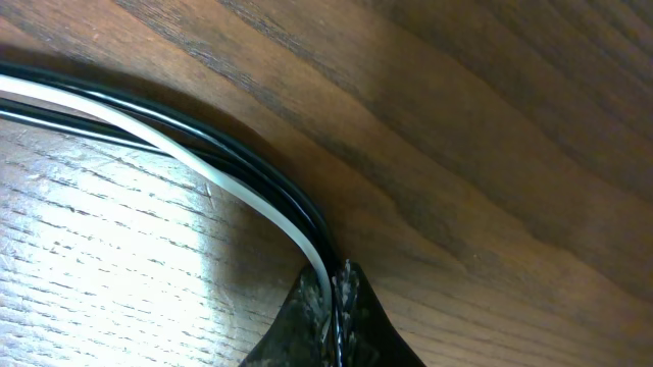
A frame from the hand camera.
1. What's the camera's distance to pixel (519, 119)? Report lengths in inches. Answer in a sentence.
The range from the camera to pixel (519, 119) is 3.8 inches.
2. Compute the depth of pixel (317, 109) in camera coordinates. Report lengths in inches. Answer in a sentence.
In camera coordinates, pixel (317, 109) has a depth of 3.4 inches.
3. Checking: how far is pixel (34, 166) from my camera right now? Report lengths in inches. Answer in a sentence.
The estimated depth of pixel (34, 166) from the camera is 3.1 inches.
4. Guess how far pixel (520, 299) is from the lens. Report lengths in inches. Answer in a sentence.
Pixel (520, 299) has a depth from the camera of 4.4 inches.
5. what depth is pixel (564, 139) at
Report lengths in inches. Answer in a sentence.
The estimated depth of pixel (564, 139) from the camera is 3.9 inches.
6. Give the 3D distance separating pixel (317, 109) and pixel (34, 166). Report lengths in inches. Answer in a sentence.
Going straight from pixel (317, 109) to pixel (34, 166) covers 2.8 inches.
